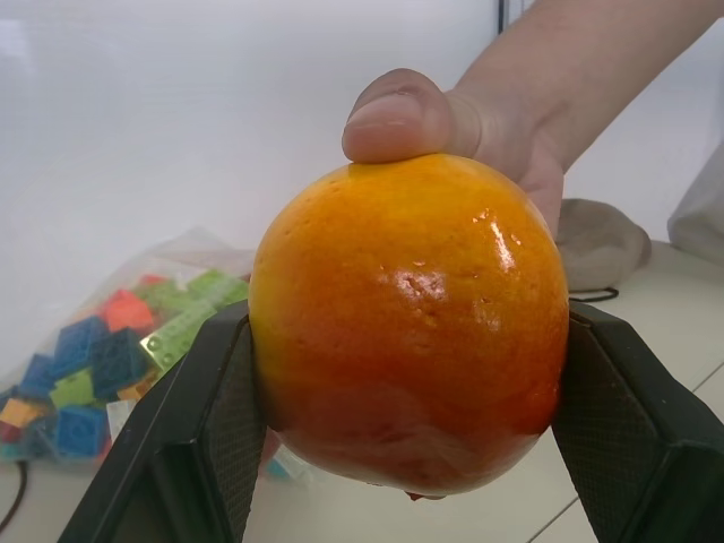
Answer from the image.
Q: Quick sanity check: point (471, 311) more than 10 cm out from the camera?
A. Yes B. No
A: B
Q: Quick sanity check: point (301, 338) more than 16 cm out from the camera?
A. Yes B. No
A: B
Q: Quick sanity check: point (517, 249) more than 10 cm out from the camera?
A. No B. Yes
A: A
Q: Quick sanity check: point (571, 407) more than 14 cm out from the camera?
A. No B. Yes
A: A
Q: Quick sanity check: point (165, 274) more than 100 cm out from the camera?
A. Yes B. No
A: B
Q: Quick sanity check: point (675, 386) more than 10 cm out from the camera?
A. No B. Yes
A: A
